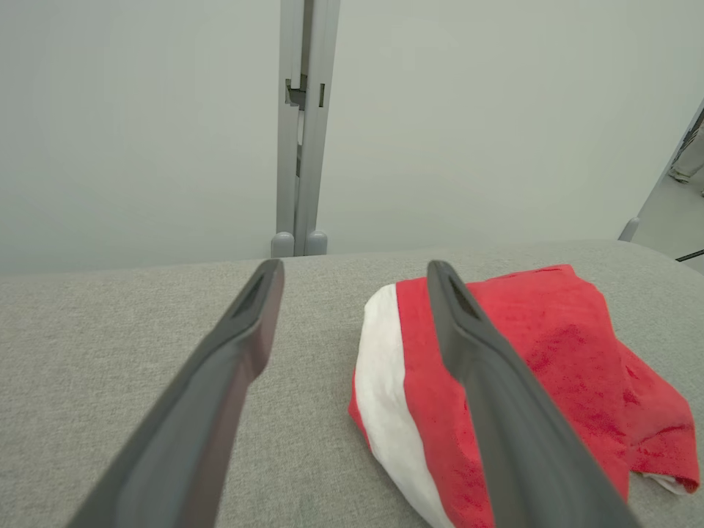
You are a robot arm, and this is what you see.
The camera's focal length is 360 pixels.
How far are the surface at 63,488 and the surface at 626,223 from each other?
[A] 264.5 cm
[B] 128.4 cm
B
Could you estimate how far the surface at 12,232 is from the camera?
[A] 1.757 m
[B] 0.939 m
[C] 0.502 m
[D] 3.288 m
C
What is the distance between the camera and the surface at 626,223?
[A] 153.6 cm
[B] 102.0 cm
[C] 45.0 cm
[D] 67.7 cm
B
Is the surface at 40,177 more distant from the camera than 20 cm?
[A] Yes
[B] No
A
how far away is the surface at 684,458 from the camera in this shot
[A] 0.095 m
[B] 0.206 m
B
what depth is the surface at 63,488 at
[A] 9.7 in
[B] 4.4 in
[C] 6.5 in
C
